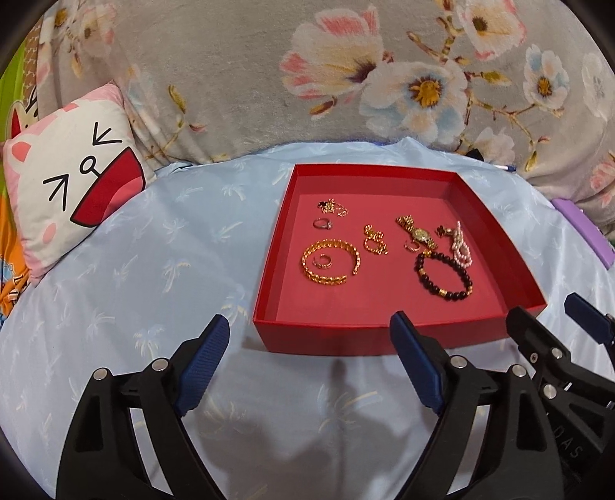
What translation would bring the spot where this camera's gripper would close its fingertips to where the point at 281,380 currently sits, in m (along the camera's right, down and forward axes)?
(-0.019, 0.060, 0.022)

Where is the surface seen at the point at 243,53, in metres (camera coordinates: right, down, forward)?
(-0.110, -0.335, 0.290)

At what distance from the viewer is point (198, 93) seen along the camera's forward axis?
343 millimetres

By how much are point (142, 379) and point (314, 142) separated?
18.36 inches

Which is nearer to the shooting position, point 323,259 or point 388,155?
point 323,259

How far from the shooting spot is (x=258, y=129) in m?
0.419

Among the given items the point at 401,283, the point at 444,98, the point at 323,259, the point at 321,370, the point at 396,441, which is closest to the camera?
the point at 396,441

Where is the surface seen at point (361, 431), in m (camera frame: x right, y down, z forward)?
(0.036, 0.120, 0.119)

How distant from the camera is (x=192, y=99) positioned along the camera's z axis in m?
0.352

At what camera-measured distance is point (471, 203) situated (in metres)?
0.252

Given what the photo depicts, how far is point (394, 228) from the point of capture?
27.4 centimetres

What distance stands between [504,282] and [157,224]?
455 millimetres

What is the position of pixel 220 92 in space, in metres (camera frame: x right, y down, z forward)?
(-0.164, -0.293, 0.348)

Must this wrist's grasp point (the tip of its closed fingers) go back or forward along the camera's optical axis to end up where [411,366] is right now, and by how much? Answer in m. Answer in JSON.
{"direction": "back", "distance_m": 0.048}

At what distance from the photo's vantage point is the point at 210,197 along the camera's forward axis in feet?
1.098

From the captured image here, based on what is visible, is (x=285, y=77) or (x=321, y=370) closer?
(x=321, y=370)

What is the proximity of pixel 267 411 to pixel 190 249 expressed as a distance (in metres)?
0.206

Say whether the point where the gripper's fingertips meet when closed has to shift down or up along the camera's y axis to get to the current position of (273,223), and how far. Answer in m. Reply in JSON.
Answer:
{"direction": "up", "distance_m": 0.067}

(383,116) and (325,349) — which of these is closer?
(325,349)

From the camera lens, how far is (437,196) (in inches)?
12.46

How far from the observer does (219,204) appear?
32.2 cm

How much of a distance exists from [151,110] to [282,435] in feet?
1.917

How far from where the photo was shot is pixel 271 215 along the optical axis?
304 millimetres

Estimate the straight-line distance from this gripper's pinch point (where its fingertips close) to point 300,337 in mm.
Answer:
25

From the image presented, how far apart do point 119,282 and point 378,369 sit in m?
0.300

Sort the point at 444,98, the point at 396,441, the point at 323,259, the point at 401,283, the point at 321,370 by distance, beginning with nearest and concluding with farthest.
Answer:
the point at 396,441 < the point at 321,370 < the point at 401,283 < the point at 323,259 < the point at 444,98
